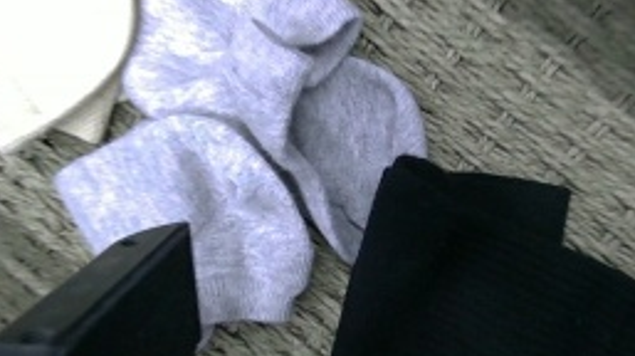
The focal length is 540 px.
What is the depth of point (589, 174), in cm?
17.4
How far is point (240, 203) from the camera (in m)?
0.167
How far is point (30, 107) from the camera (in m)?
0.173
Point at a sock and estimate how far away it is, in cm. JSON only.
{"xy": [181, 171], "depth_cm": 15.9}
